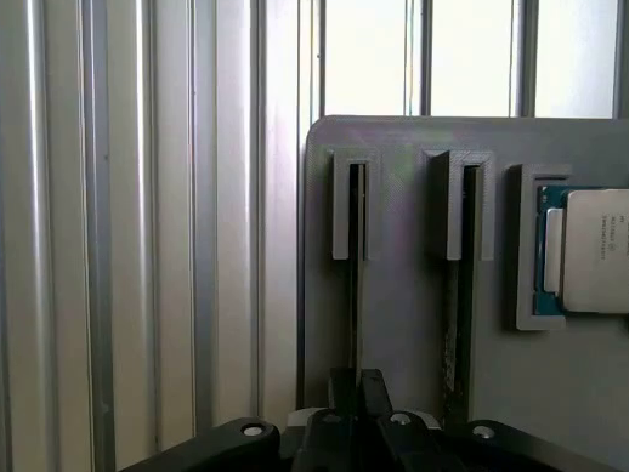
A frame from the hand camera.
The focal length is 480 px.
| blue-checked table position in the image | Not in frame. |
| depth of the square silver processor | 16.0 cm. |
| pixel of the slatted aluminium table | (109,254) |
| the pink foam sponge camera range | No pink foam sponge visible. |
